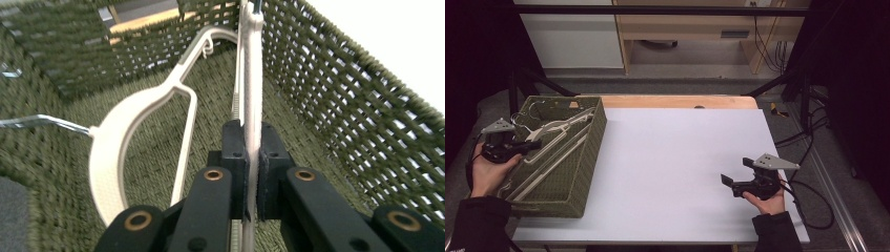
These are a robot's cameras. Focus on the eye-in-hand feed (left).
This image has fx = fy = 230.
Prompt: Give the depth of the basket at (337, 105) relative to the camera. (Unit: centimetres) A rough figure will do. Number only.
Response: 21

Prompt: Is the spot at pixel (278, 41) farther from the camera than the spot at pixel (139, 15)?
Response: no

Prompt: Which one is more distant from the lens: the spot at pixel (93, 226) or the spot at pixel (428, 110)?
Response: spot at pixel (93, 226)

Prompt: What's the distance between the basket at (337, 105) and the spot at pixel (330, 186) in centimetres? A rough figure will do. Number only.
Response: 17

Prompt: Depth of the spot at pixel (330, 186) from the viewer in centimetres? A rough figure will do. Number only.
Response: 7

Prompt: Please report the distance between the lens and the spot at pixel (231, 107). (Unit: centimetres) A rough figure will do. Number only.
Response: 28

Prompt: Looking at this photo, what's the depth of the spot at pixel (149, 122) in centimetres? A rough figure will do. Number only.
Response: 27

